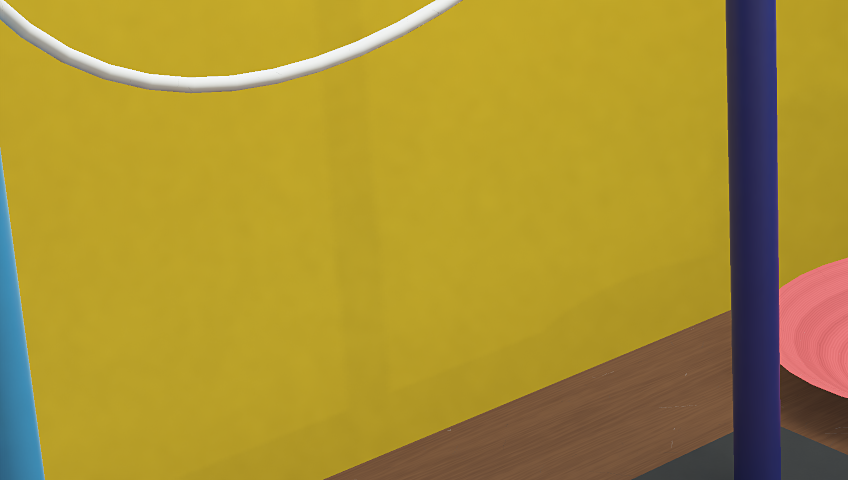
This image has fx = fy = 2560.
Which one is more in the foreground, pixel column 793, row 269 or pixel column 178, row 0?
It looks like pixel column 178, row 0 is nearer.

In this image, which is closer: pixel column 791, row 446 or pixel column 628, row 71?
Pixel column 791, row 446 is closer to the camera.

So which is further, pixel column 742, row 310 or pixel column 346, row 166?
That's pixel column 346, row 166.

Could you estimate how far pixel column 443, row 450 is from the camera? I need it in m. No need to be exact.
1.2 m from the camera.

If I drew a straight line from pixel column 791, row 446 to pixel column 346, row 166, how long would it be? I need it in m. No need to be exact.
That's roughly 0.3 m.

